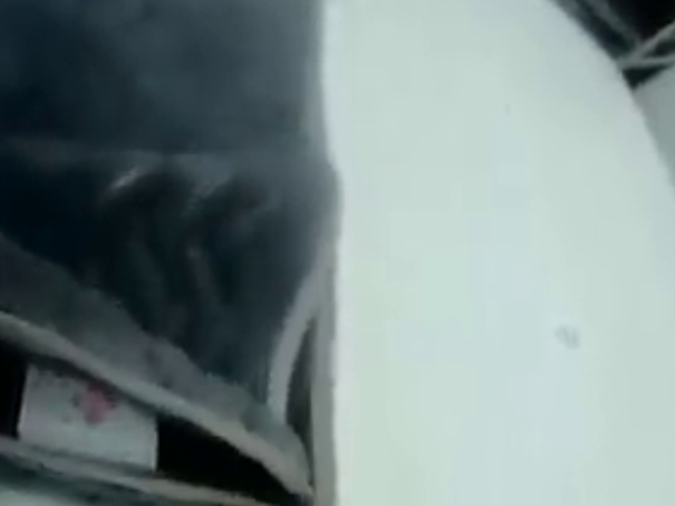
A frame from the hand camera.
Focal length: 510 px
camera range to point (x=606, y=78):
76 cm.
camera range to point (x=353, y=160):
23 cm.
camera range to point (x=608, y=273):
37 cm.
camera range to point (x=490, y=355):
23 cm.
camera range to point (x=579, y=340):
29 cm.
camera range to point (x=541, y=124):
41 cm.
